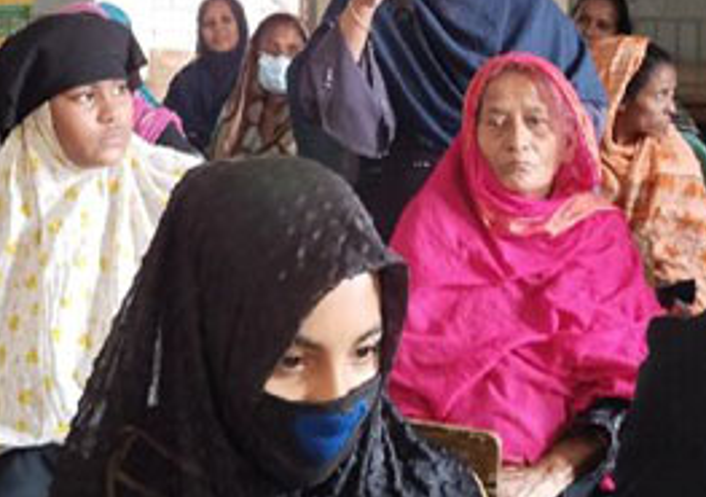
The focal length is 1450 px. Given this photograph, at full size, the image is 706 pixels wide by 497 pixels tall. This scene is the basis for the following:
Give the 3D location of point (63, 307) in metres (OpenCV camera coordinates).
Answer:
(-0.46, 0.09, 2.27)

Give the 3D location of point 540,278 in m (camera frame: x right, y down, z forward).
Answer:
(0.30, 0.05, 2.36)

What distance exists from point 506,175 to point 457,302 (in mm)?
229

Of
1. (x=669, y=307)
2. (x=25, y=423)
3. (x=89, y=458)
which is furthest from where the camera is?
(x=669, y=307)

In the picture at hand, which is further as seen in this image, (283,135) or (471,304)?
(283,135)

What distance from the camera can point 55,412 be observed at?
222 cm

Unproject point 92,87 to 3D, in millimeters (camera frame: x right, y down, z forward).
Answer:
(-435, -269, 2389)

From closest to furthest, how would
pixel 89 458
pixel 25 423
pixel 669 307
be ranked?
pixel 89 458 < pixel 25 423 < pixel 669 307

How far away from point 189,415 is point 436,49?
1.70 metres

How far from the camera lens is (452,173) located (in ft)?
8.16

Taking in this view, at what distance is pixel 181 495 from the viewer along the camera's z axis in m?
1.46

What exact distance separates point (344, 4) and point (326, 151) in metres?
0.30

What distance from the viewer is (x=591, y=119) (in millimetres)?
2696

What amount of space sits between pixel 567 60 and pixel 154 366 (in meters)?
1.68

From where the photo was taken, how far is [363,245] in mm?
1432

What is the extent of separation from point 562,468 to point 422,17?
1.14 m

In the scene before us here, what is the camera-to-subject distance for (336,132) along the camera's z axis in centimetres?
282

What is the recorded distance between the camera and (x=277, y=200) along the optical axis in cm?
143

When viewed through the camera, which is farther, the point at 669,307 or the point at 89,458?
the point at 669,307

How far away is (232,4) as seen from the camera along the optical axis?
18.9 feet

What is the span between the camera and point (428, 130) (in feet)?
9.80

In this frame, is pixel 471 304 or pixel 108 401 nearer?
pixel 108 401

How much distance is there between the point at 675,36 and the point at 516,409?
14.7 feet
